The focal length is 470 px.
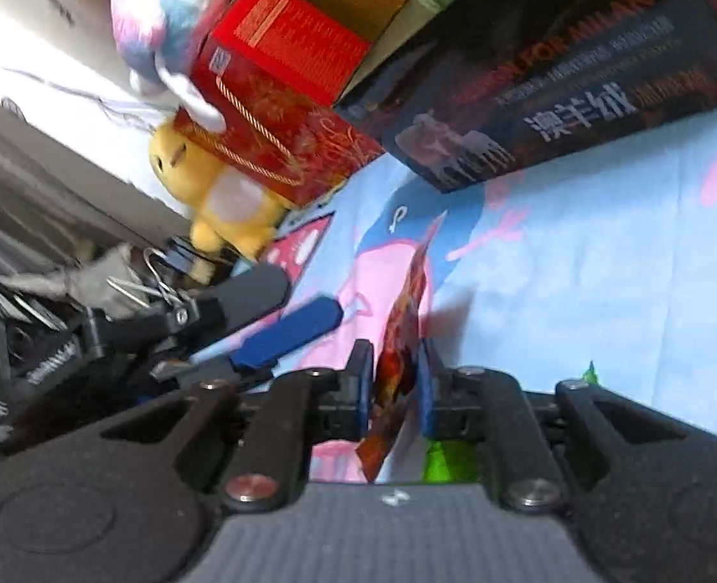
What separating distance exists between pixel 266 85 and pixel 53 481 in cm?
40.2

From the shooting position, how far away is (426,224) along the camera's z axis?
267 millimetres

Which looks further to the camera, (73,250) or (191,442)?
(73,250)

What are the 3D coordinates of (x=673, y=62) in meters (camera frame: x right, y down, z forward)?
(0.099, -0.070, 0.113)

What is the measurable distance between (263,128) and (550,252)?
0.371 m

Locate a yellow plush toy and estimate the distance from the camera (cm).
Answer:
(225, 197), 58.8 cm

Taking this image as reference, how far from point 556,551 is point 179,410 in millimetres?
68

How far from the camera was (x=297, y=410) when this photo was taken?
0.272ft

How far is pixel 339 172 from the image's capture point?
491 mm

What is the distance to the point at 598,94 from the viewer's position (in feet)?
0.471

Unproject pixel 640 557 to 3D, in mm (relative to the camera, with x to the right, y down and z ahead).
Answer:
(30, 31, 40)

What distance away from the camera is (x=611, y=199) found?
146mm

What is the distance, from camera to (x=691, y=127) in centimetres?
12.3

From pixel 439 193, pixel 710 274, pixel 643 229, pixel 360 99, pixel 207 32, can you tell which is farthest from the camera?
pixel 207 32

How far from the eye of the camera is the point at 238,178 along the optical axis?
578 mm

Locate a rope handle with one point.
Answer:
(259,125)

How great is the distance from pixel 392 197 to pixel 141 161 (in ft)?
2.059

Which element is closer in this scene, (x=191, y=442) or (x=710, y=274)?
(x=191, y=442)

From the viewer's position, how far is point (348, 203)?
425 millimetres
